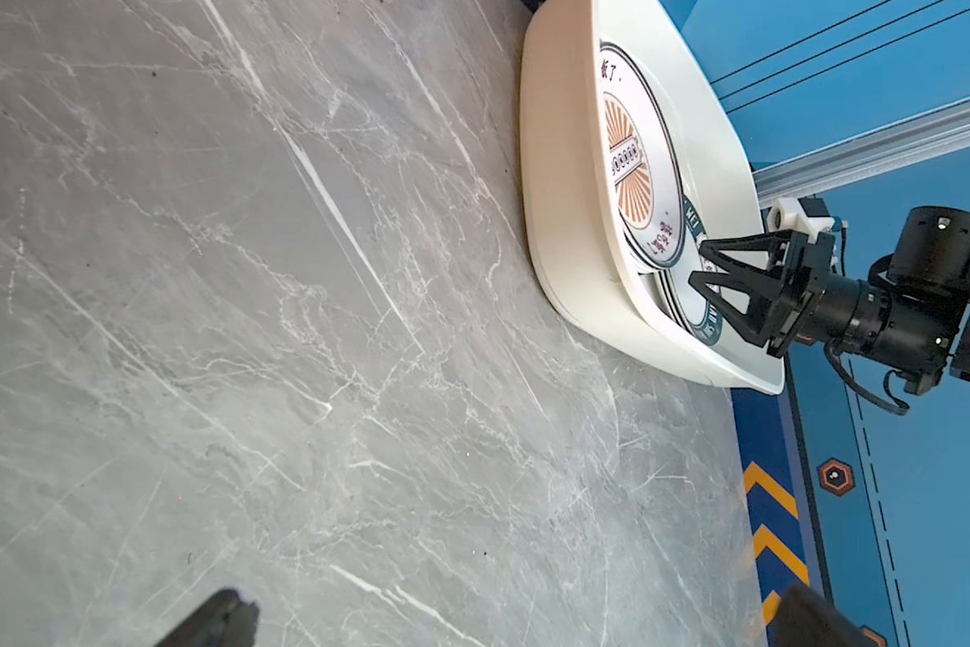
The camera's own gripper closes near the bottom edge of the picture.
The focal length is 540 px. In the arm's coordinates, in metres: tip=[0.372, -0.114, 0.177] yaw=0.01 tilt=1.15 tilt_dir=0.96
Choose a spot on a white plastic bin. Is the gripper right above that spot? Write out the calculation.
White plastic bin: at (557, 168)
Where the gripper would land: (129, 581)
Offset right in the picture ≈ 0.197 m
Offset up in the picture ≈ 0.241 m
Picture right, in the arm's axes = (cos(yaw), sin(yaw)) = (cos(0.01), sin(0.01)) = (1.000, 0.010)
Picture up, in the arm's axes = (-sin(yaw), cos(yaw)) = (-0.010, 1.000)
Move = offset right × picture right + offset up × picture up = 0.197 × (1.000, 0.010) + 0.241 × (-0.010, 1.000) = (0.195, 0.243) m
Target = tip + move = (0.372, -0.114) + (0.195, 0.243) = (0.567, 0.129) m
Length of the move = √(0.195² + 0.243²) = 0.312 m
Lined up (within 0.02 m)? 0.312 ≥ 0.02, so no
